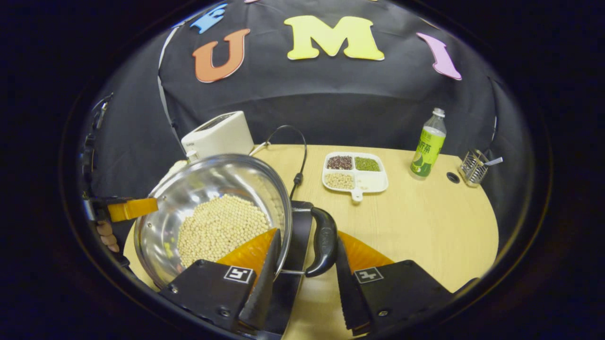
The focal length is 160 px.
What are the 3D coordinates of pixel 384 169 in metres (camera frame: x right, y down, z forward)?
(0.212, -0.013, 0.365)

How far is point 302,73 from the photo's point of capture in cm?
44.9

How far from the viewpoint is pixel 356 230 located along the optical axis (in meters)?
0.256

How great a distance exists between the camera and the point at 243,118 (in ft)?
1.444

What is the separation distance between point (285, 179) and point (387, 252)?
0.989 feet

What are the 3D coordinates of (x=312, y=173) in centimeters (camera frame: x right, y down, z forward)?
(2.1, -0.1, 40.0)

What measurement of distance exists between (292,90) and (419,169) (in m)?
0.519

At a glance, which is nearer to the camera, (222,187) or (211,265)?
(211,265)

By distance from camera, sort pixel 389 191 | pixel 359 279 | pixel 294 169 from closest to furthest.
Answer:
pixel 359 279, pixel 389 191, pixel 294 169

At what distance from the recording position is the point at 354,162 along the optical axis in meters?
0.399

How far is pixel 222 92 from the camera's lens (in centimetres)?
50.3

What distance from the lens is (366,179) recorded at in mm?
343

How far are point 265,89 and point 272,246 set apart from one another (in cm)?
60.5

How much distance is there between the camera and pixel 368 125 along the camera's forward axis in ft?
1.763

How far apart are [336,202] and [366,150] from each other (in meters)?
0.255

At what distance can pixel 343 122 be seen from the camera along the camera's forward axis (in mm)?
551

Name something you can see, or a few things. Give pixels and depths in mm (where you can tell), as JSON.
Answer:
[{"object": "wire basket", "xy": [472, 168]}, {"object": "green bottle", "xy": [427, 151], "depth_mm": 272}, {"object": "divided tray", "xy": [355, 175], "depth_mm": 352}]

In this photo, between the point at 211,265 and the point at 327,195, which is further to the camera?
the point at 327,195
